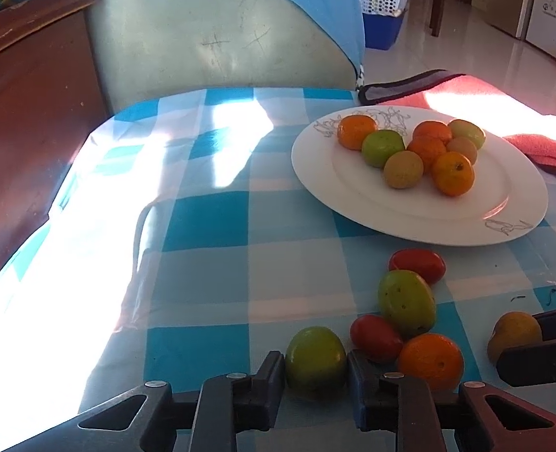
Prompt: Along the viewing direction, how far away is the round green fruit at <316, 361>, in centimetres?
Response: Roughly 13.6 centimeters.

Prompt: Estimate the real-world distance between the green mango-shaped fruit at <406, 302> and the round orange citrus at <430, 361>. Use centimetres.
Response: Roughly 3.4 centimeters.

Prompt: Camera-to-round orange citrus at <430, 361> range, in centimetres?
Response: Roughly 13.9 centimeters.

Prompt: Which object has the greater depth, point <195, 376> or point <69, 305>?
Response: Point <69, 305>.

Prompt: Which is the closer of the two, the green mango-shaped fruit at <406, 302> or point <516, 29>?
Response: The green mango-shaped fruit at <406, 302>.

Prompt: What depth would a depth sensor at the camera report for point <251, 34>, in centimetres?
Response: Roughly 38.4 centimeters.

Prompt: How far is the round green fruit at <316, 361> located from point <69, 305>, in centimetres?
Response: Roughly 16.5 centimeters.

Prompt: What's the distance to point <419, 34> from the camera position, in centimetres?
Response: Roughly 195.7 centimeters.

